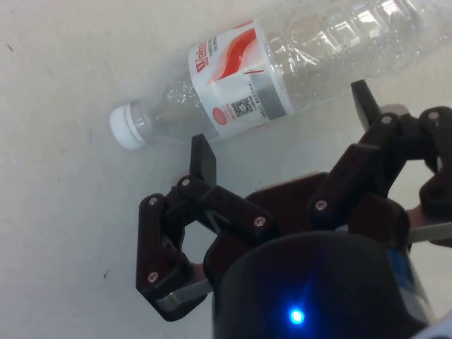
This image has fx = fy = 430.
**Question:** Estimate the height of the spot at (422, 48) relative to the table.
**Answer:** The spot at (422, 48) is 61 mm above the table.

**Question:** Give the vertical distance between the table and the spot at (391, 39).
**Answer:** The spot at (391, 39) is 62 mm above the table.

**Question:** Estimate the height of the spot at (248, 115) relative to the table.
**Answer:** Relative to the table, the height of the spot at (248, 115) is 61 mm.

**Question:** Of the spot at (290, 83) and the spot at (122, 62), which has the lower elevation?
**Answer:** Of the spot at (290, 83) and the spot at (122, 62), the spot at (122, 62) is lower.

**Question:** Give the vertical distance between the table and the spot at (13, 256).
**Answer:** The spot at (13, 256) is 0 mm above the table.

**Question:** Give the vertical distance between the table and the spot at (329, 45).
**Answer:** Measured up from the table, the spot at (329, 45) is at 60 mm.

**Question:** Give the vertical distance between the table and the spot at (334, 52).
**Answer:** The spot at (334, 52) is 61 mm above the table.

